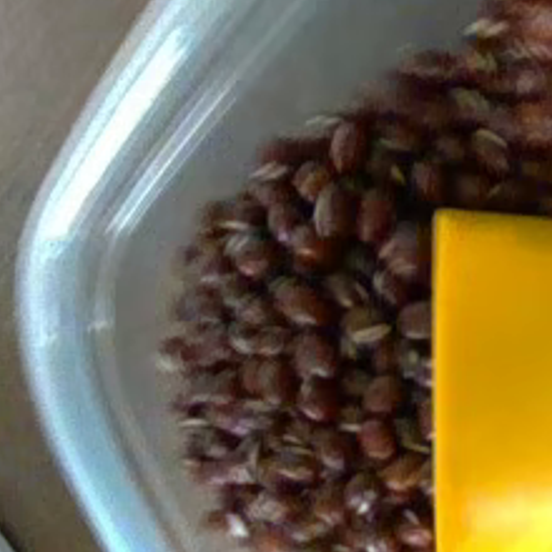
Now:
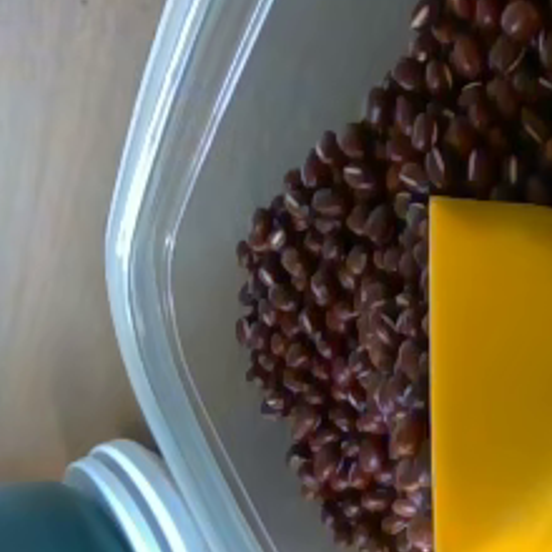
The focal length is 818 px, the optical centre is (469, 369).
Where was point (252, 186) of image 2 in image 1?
[238, 167]
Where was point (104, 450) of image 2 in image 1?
out of view
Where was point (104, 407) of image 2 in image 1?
out of view
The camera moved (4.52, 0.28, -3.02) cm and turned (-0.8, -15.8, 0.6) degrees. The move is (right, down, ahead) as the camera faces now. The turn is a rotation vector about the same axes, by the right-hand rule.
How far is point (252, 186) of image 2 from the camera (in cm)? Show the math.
Match in image 1: (238, 167)
Lens distortion: small
Corrected for the turn = (238, 167) rotated by (0.8, 15.8, -0.6) degrees = (467, 164)
Parallax in x = 467 - 252 = 215 px
Pixels from centre = 467 - 469 = -2 px
Depth = (focal length * move right - pixels from centre * move ahead) / parallax = (818 * 4.52 - (-2) * (-3.02)) / 215 = (3697.36 - 6.04) / 215 = 3691.32 / 215 = 17.2 cm
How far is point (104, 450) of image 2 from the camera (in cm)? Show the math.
Match in image 1: out of view, so can't triangulate
Estimated depth: about 41.5 cm
